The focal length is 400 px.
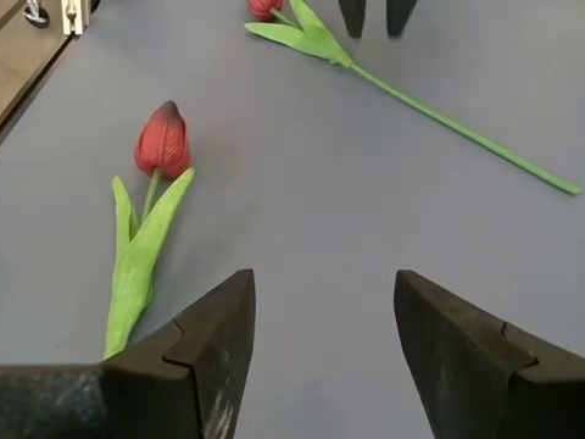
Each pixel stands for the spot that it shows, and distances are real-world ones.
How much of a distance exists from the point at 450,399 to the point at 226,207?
0.187m

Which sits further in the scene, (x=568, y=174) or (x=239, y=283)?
(x=568, y=174)

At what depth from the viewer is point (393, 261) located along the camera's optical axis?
214 mm

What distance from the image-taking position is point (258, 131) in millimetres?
288

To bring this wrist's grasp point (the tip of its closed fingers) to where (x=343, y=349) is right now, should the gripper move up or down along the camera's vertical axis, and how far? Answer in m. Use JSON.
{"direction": "down", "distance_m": 0.042}

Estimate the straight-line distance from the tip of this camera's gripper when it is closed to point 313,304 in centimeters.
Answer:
9.4

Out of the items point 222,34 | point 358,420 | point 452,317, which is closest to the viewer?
point 452,317

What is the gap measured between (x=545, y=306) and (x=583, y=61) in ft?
0.815

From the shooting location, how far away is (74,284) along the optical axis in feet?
0.697

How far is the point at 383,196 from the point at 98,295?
17.2 cm

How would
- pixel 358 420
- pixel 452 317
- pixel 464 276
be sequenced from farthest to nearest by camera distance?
pixel 464 276, pixel 358 420, pixel 452 317

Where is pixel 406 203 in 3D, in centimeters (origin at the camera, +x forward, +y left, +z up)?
(23.9, -6.9, 1.0)

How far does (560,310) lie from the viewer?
191 mm

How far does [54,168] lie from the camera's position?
27.1cm

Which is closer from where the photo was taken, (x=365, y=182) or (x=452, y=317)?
(x=452, y=317)

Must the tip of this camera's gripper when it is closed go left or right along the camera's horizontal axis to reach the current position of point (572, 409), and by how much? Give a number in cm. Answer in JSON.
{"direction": "right", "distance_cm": 2.4}

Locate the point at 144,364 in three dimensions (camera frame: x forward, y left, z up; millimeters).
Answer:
(58, 22, -21)

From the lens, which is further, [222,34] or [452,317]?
[222,34]

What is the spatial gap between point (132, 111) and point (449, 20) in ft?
1.002

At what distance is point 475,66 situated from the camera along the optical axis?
0.328 m

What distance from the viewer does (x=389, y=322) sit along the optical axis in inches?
7.55

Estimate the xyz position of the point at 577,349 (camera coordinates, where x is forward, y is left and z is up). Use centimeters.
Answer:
(17.9, -13.0, -6.0)

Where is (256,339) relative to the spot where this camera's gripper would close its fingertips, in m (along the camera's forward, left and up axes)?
(0.080, 0.027, -0.039)

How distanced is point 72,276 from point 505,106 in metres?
0.313

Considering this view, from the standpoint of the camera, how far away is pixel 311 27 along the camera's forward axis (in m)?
0.346

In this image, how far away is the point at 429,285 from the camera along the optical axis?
9.4cm

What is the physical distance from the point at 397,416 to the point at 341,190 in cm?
13.1
